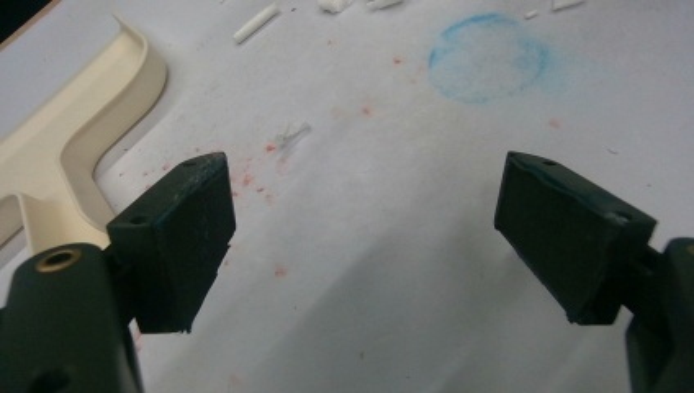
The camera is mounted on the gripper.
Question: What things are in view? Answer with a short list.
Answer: Dark gripper fingers, cream dustpan, white pieces, red crumbs, blue ring mark

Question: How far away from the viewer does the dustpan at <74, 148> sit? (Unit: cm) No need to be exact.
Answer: 18 cm

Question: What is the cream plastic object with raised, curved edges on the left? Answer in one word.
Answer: Dustpan

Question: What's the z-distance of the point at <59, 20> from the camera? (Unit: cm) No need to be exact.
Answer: 31 cm

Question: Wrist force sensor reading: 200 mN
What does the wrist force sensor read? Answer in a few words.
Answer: 200 mN

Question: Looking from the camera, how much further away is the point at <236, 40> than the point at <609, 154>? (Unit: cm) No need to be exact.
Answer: 9 cm

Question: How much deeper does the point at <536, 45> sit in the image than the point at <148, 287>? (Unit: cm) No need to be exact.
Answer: 8 cm

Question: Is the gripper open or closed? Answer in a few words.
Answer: The gripper is open

